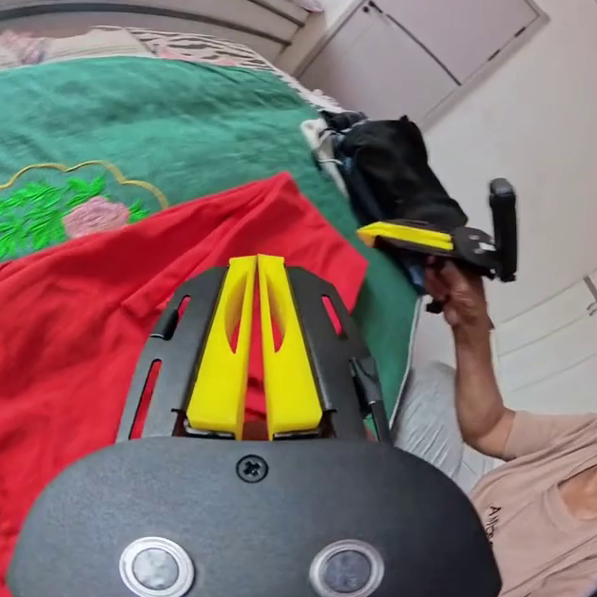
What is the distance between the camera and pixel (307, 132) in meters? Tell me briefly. Looks like 0.714 metres.
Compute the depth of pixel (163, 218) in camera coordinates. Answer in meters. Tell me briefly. 0.300 metres or so.
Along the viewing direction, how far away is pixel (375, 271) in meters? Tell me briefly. Its depth is about 0.637 metres.
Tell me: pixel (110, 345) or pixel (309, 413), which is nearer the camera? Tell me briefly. Should be pixel (309, 413).
